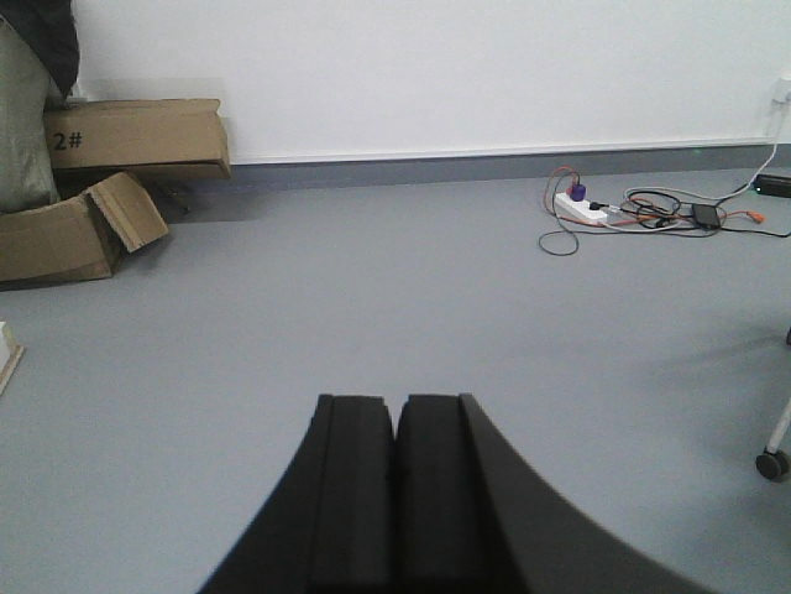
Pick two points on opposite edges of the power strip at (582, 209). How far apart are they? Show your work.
Real size ≈ 19.9 cm
Edge pixels: (555, 200), (608, 218)
Size in pixels = √((608 - 555)² + (218 - 200)²) = 56 px
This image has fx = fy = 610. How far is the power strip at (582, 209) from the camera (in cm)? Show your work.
Distance = focal length × real size / size in pixels = 610 × 19.9 / 56 = 216.8 cm
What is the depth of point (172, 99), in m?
2.076
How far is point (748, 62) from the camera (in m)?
2.315
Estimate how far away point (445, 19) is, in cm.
207.5
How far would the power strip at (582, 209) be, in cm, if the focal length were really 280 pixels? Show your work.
Distance = focal length × real size / size in pixels = 280 × 19.9 / 56 = 99.5 cm
